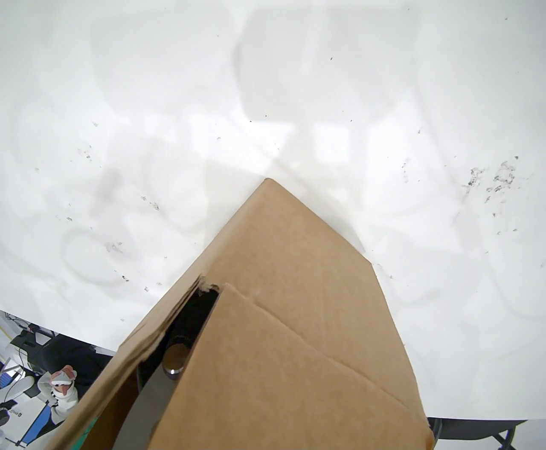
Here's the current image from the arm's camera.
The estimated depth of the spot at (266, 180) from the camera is 0.11 m.
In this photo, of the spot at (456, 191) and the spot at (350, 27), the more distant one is the spot at (456, 191).
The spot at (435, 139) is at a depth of 0.08 m.
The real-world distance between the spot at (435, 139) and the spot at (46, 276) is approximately 0.32 m.
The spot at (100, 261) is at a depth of 0.17 m.
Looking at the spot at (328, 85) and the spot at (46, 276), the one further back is the spot at (46, 276).
